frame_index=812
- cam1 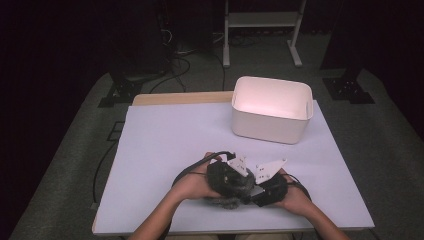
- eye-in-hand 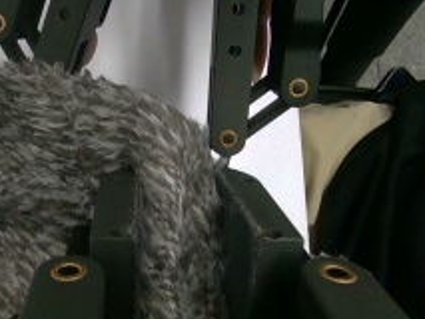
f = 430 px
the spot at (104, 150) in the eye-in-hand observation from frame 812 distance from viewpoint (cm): 9.5
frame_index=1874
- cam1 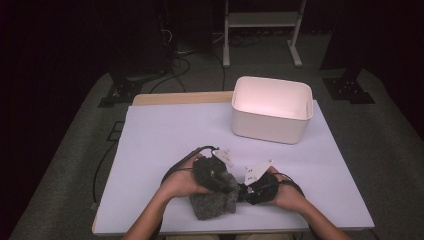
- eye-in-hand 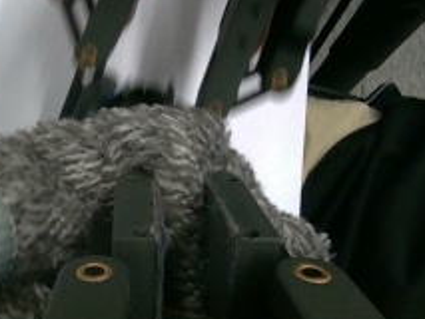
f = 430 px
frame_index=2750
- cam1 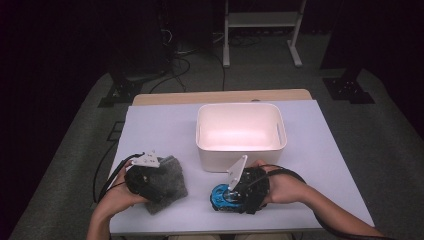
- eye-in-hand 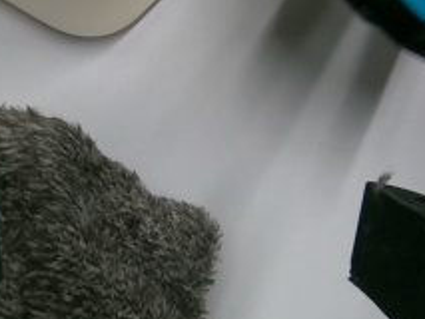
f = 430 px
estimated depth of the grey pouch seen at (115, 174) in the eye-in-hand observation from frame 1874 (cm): 9.1
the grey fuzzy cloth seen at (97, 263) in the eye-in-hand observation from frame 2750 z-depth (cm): 11.1
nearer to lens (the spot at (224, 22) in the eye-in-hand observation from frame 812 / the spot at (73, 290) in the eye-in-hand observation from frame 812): spot at (73, 290) in the eye-in-hand observation from frame 812
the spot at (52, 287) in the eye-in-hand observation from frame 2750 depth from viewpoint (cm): 10.1
